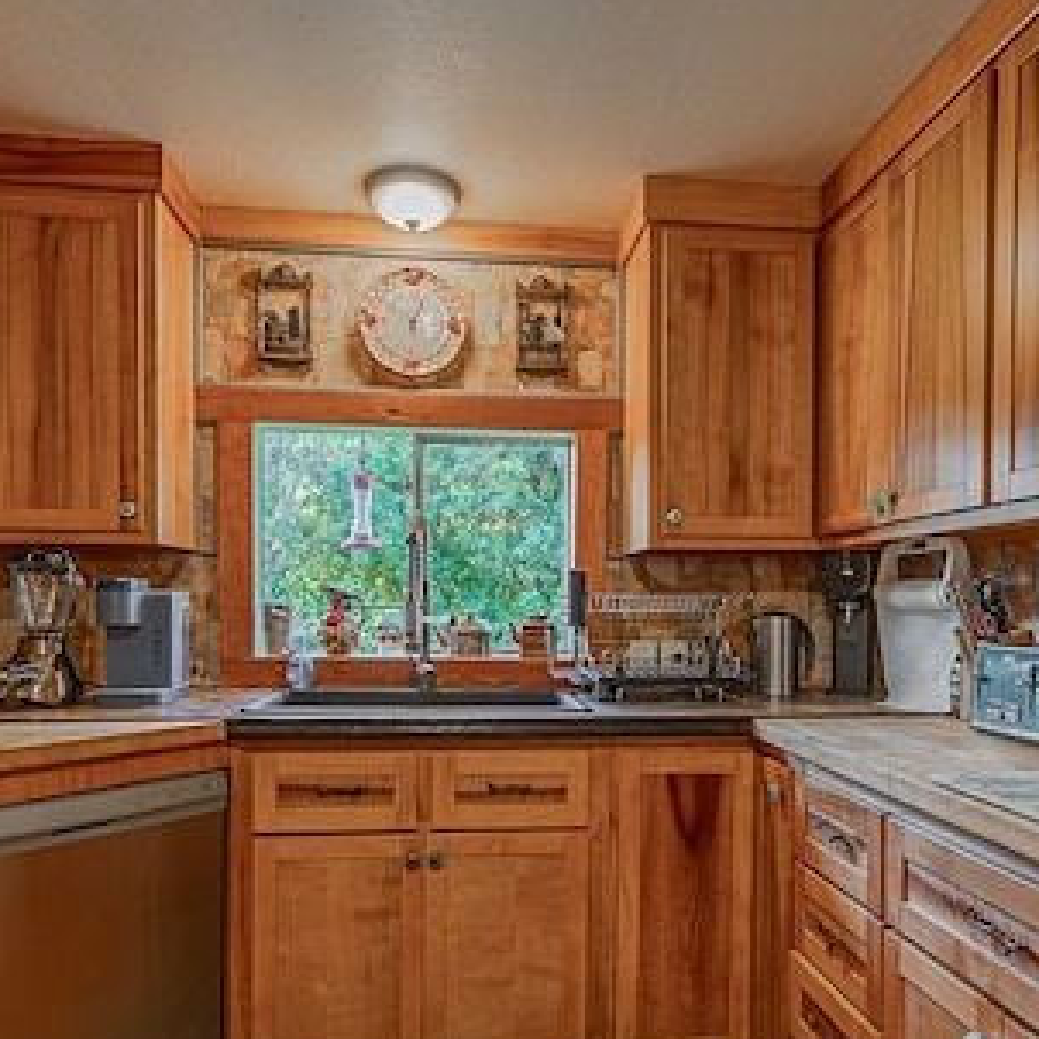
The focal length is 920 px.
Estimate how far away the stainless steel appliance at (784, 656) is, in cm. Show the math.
Opposite edges: (783, 611), (783, 701)
Actual size ≈ 25.8 cm
Apparent size = 701 - 611 = 90 px
Distance = focal length * actual size / apparent size = 920 * 25.8 / 90 = 263.7 cm
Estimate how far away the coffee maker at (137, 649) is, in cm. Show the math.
Opposite edges: (142, 578), (142, 705)
Actual size ≈ 31.5 cm
Apparent size = 705 - 578 = 127 px
Distance = focal length * actual size / apparent size = 920 * 31.5 / 127 = 228.2 cm
